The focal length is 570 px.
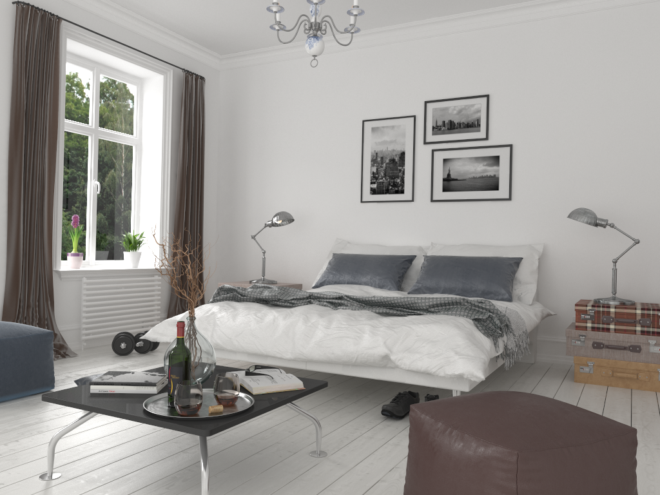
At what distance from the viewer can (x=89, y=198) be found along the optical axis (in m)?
5.35

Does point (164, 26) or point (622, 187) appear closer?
point (622, 187)

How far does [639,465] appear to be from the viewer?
2.45 metres

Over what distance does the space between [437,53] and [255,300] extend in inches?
116

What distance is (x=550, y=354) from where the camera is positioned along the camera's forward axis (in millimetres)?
4769

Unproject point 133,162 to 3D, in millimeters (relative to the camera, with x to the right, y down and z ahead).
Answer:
(-2004, -865, 5835)

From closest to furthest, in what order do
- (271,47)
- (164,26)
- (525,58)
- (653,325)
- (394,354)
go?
(394,354) → (653,325) → (525,58) → (164,26) → (271,47)

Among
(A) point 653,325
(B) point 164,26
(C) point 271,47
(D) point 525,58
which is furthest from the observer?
(C) point 271,47

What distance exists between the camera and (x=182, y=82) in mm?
5939

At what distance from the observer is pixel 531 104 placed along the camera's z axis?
16.0ft

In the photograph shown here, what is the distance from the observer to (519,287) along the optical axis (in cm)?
452

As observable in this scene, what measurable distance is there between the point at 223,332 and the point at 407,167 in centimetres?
270

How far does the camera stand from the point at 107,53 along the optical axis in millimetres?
5133

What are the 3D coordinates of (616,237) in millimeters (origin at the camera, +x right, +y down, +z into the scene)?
(2286, -80, 4561)

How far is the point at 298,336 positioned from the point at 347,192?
2.72 meters

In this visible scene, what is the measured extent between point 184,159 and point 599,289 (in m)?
4.06

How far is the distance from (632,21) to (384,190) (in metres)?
2.45

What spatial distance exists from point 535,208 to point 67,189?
4132 millimetres

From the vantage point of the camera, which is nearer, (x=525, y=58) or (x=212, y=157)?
(x=525, y=58)

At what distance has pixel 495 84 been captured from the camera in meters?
5.02

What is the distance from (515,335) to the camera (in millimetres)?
3337

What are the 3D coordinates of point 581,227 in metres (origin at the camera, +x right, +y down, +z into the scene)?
(2.06, -0.17, 4.68)

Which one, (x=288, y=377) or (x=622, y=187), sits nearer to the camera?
(x=288, y=377)
